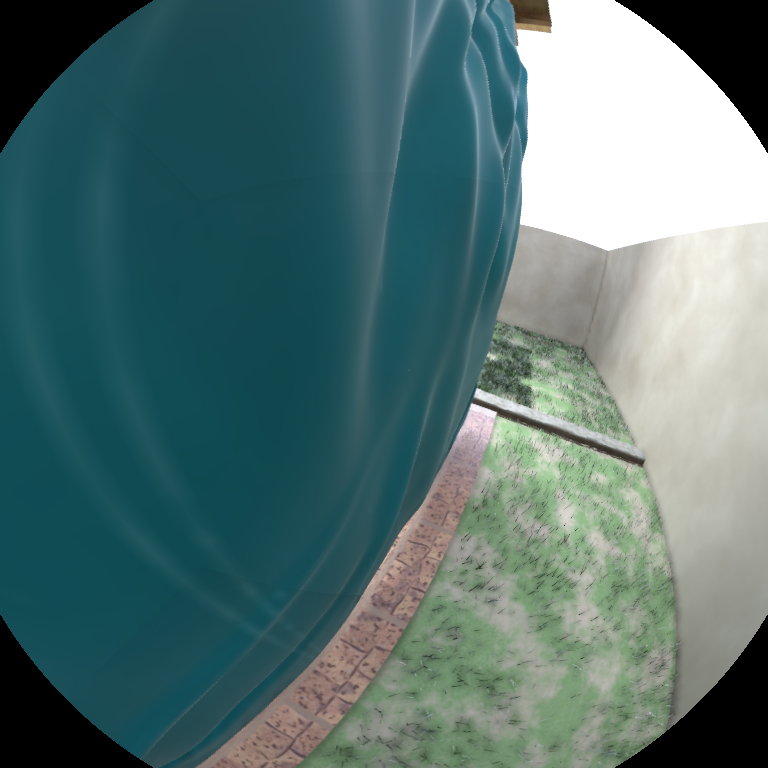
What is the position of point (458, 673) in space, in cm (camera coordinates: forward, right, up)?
(42.9, 21.4, -83.2)

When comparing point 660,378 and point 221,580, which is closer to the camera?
point 221,580

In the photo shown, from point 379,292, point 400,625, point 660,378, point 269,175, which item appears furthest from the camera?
point 660,378

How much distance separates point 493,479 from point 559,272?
12.783 ft

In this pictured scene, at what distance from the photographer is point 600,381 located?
2.495 metres

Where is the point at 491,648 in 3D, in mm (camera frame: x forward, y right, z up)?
(493, 329, -810)

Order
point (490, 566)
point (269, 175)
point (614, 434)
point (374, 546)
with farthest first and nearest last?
point (614, 434) → point (490, 566) → point (374, 546) → point (269, 175)

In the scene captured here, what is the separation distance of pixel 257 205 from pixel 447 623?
3.237 ft

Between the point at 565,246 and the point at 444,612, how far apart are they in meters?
4.645

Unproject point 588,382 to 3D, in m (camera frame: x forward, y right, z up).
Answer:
(2.382, 2.253, 0.017)

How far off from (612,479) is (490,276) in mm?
1414

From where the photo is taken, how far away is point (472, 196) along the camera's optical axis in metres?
0.358

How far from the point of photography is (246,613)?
14.8 centimetres

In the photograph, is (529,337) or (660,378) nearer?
(660,378)

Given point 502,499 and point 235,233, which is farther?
point 502,499

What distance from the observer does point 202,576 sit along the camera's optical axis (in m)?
0.103

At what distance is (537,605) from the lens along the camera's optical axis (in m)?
0.605

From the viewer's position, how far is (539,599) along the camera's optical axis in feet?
2.051

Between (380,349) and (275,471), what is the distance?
0.678 ft

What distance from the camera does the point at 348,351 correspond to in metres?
0.173

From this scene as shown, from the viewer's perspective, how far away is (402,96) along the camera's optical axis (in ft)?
0.406

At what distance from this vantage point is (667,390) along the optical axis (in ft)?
3.734

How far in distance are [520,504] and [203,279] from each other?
1.314 metres
